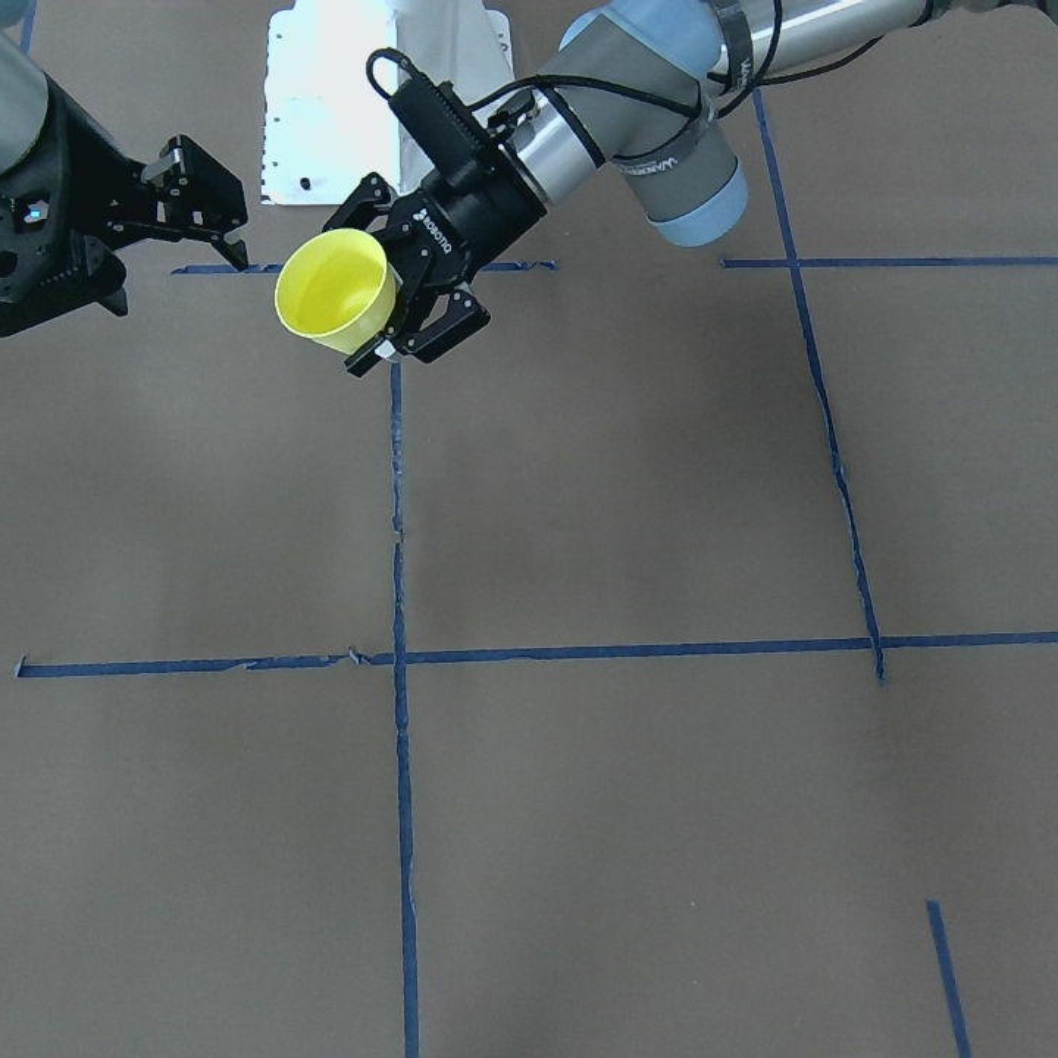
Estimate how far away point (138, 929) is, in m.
0.74
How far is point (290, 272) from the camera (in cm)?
68.9
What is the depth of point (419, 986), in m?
0.73
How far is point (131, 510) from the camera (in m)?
0.88
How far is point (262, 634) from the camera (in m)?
0.84
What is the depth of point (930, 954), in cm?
75.5
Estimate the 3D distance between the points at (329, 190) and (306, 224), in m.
0.04
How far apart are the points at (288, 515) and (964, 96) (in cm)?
88.4
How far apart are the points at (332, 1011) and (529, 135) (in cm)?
62.0
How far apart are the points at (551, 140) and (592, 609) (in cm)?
37.7
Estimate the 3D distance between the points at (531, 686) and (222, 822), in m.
0.26
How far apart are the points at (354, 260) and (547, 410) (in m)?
0.30
